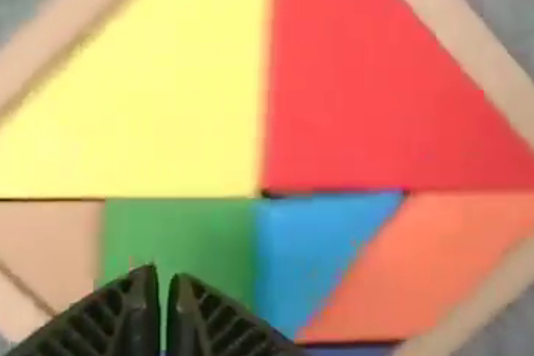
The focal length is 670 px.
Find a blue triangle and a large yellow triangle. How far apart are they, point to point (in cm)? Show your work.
Blue triangle: at (309, 237), depth: about 16.4 cm
Large yellow triangle: at (148, 111), depth: about 15.7 cm
Gap in the image plane: about 4.9 cm
Depth gap = 16.4 - 15.7 = 0.7 cm
Distance = sqrt(gap in the image plane^2 + depth gap^2) = sqrt(4.9^2 + 0.7^2) = 4.9 cm
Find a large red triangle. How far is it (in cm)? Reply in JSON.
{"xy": [374, 110], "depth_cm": 16.1}
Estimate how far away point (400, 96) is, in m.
0.16
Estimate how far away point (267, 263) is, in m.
0.16
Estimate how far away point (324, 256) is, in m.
0.17
